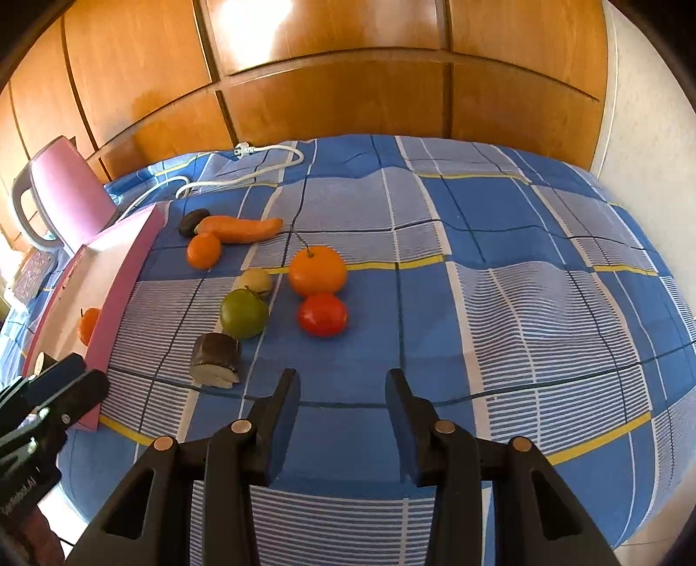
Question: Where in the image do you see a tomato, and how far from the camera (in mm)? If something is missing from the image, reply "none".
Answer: (322, 315), 159 mm

